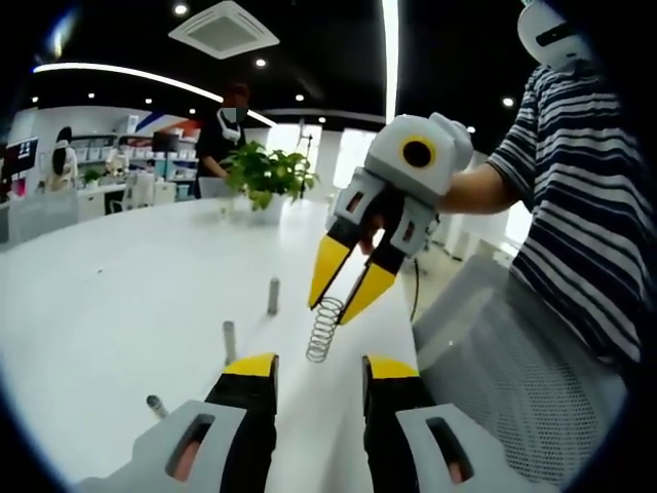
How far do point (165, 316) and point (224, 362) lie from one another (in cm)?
12.3

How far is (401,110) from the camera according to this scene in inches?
130.11

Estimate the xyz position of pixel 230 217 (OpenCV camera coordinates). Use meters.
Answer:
(-0.409, -0.165, 0.879)

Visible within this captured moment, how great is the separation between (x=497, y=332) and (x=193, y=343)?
37.0 cm

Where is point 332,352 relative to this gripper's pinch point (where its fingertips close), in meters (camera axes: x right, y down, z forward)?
(0.006, 0.066, 0.142)

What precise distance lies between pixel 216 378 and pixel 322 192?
192.73 inches

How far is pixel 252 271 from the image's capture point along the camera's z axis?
0.435 meters

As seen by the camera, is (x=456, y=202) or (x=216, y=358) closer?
(x=216, y=358)

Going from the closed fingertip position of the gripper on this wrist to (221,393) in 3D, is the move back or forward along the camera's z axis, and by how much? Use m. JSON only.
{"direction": "back", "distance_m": 0.050}

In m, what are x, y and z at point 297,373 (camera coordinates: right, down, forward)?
(-0.030, 0.131, 0.216)

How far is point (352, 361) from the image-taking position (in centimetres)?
24.8

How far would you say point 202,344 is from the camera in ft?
0.720

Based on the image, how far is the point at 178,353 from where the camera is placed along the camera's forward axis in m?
0.192

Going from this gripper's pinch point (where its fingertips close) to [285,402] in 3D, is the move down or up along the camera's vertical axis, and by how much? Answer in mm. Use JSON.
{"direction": "down", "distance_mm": 85}

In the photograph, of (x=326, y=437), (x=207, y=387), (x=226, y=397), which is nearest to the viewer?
(x=226, y=397)

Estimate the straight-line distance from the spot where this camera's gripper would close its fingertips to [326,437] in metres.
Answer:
0.108

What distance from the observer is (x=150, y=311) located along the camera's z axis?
9.34 inches

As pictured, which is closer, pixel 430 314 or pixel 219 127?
pixel 430 314

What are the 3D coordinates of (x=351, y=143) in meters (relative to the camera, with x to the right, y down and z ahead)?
(0.629, -2.574, 4.520)

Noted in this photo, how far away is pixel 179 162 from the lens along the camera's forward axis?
3736mm

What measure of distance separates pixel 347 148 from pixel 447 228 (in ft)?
9.493

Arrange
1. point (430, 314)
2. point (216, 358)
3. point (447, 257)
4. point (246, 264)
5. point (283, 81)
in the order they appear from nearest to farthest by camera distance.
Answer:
1. point (216, 358)
2. point (430, 314)
3. point (246, 264)
4. point (283, 81)
5. point (447, 257)

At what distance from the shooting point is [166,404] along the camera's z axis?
127 mm

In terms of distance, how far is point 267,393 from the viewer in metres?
0.072

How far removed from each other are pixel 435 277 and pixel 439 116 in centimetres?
305.3

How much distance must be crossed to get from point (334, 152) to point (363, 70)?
90.42 inches

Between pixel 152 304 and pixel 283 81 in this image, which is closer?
pixel 152 304
